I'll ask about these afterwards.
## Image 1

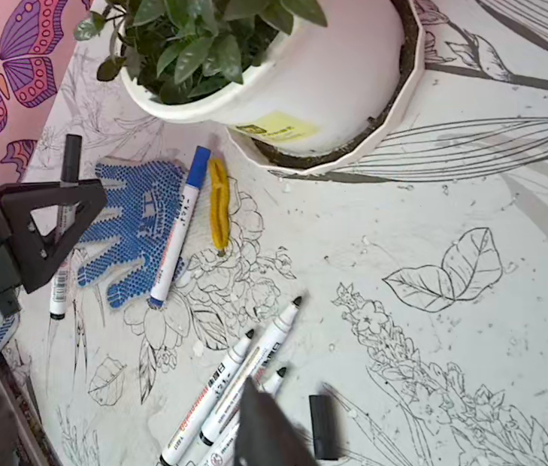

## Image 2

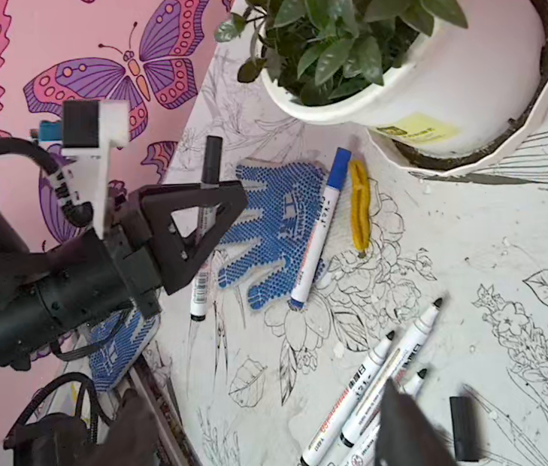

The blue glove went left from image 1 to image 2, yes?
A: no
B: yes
A
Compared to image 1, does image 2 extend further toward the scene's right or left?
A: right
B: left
B
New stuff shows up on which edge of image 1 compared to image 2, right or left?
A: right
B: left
A
